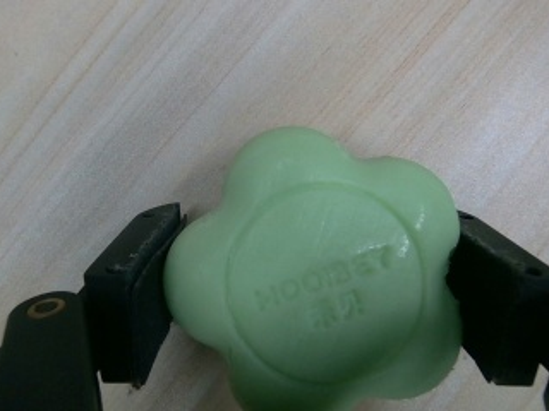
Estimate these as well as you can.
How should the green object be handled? Grip it gently but securely from the sides, as its smooth surface could slip.
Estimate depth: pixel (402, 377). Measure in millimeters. Around 73 millimeters.
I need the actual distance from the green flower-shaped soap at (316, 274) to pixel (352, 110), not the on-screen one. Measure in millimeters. Around 59 millimeters.
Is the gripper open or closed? The gripper is partly open, with its fingers on either side of an object.
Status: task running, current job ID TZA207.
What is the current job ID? TZA207
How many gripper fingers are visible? There are two gripper fingers visible.
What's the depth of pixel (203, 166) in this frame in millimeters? Around 107 millimeters.
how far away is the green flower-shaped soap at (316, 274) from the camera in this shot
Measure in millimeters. Around 69 millimeters.
